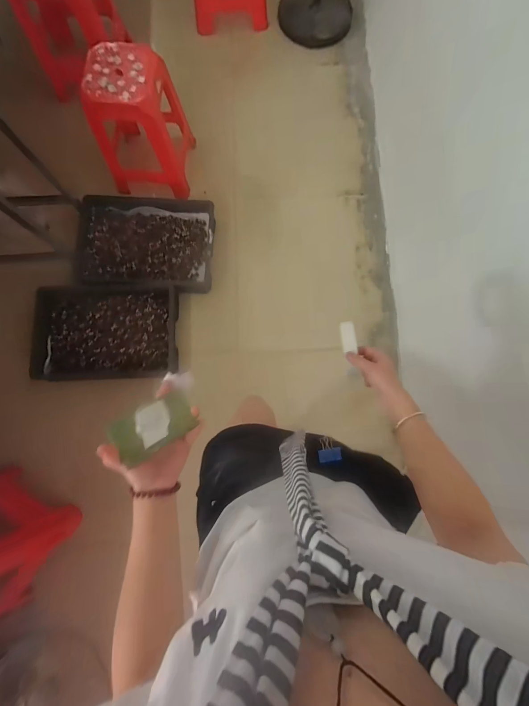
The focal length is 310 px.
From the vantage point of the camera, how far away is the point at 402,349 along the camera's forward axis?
4.761ft

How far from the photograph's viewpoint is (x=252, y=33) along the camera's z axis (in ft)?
5.689

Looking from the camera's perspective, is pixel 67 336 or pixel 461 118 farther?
pixel 67 336

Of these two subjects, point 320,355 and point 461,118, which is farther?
point 320,355

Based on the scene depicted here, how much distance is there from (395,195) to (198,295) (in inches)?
38.99

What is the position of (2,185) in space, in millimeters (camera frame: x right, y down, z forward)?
(-1232, -786, 1464)

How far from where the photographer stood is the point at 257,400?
3.073ft

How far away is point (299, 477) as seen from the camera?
0.357 metres

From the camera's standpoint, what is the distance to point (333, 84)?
5.538ft

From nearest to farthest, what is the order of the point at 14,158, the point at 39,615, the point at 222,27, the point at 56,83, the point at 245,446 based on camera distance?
the point at 245,446
the point at 39,615
the point at 14,158
the point at 56,83
the point at 222,27

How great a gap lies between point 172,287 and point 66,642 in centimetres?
155.2

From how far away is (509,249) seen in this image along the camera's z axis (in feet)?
2.886

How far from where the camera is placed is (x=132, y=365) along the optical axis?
4.514 ft

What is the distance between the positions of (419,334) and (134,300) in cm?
125.0

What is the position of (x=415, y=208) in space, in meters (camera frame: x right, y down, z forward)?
(0.608, -0.582, 1.252)

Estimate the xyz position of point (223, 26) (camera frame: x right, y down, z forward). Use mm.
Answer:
(-230, -1845, 1757)

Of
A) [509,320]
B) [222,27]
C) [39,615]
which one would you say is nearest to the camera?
[509,320]

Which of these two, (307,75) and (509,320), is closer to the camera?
(509,320)

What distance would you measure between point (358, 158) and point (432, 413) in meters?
1.357

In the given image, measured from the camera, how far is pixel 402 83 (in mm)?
1278

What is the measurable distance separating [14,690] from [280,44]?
3.167m

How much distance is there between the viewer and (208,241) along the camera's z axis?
1472 mm

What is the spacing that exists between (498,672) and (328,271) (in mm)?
1448
